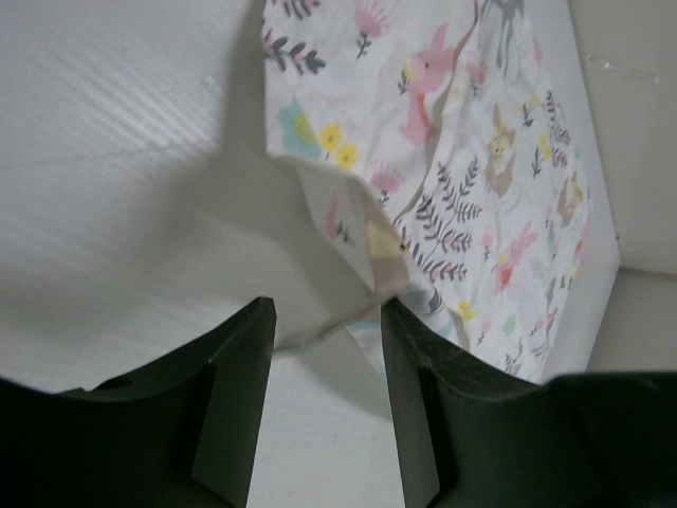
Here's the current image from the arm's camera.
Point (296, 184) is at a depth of 0.19 metres.
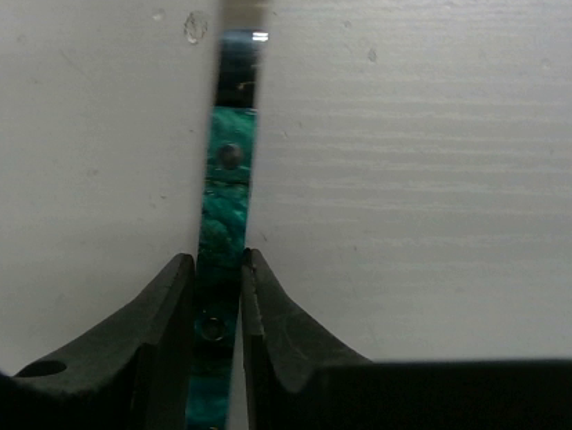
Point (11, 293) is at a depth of 0.15 metres.
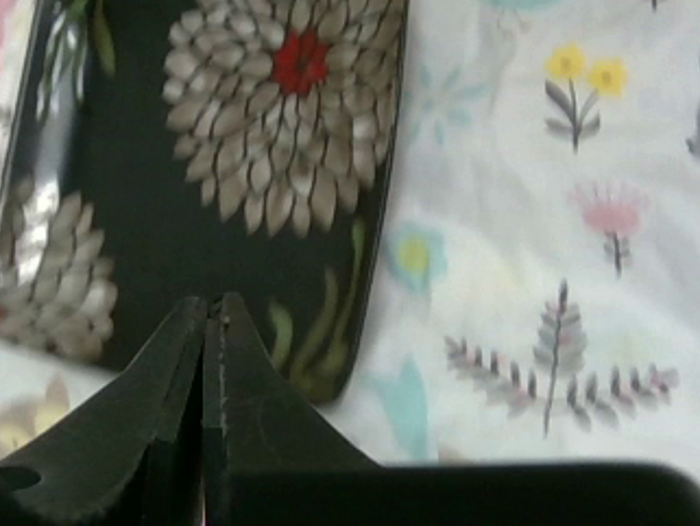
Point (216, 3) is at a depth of 0.37 metres.
